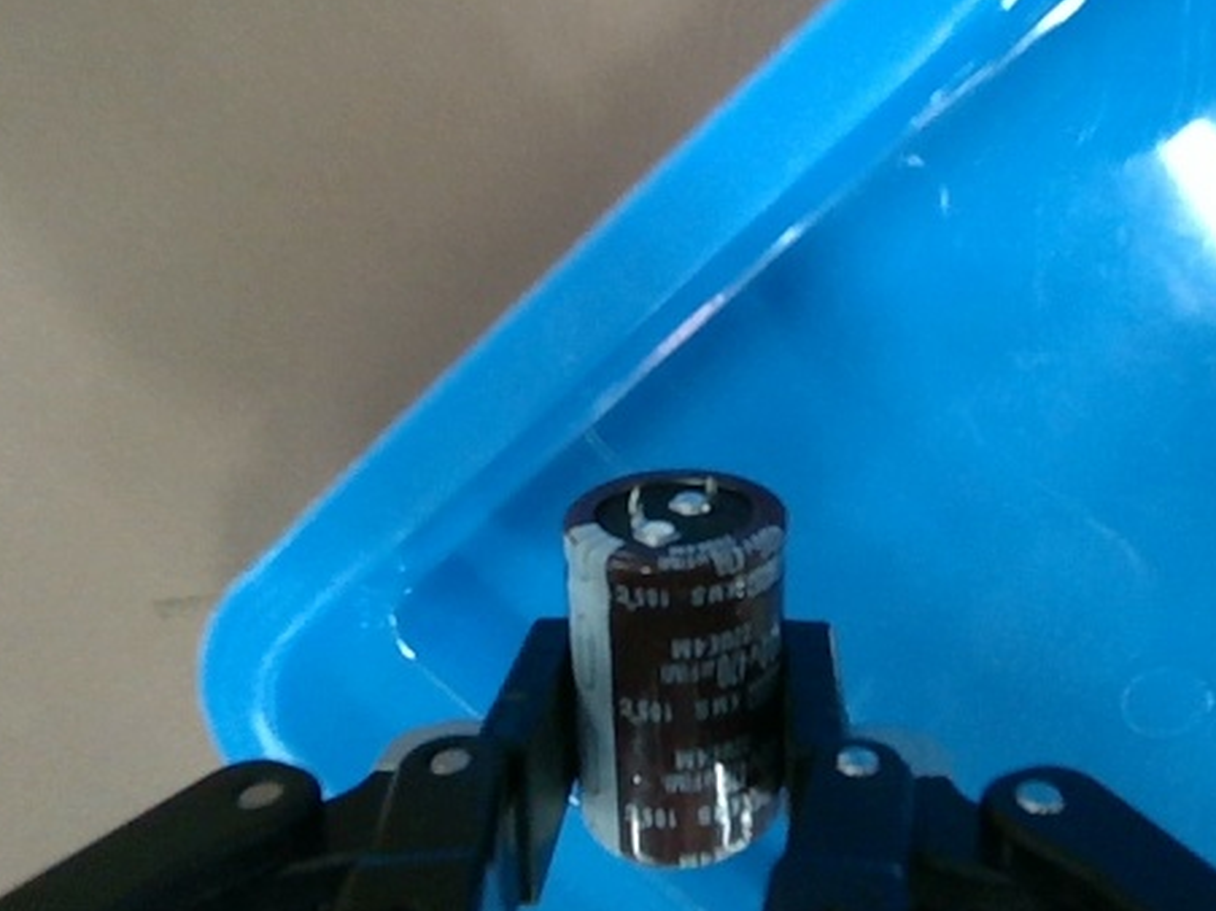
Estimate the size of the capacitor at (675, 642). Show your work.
Physical span ~ 5.2 cm
Endpoints: (675, 470), (675, 866)
Span in pixels = 866 - 470 = 396 px
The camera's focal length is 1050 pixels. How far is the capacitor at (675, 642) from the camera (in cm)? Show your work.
Depth = focal length * physical span / span in pixels = 1050 * 5.2 / 396 = 13.8 cm
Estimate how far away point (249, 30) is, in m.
0.17
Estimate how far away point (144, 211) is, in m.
0.19
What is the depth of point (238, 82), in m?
0.18
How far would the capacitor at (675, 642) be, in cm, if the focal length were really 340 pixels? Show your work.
Depth = focal length * physical span / span in pixels = 340 * 5.2 / 396 = 4.5 cm
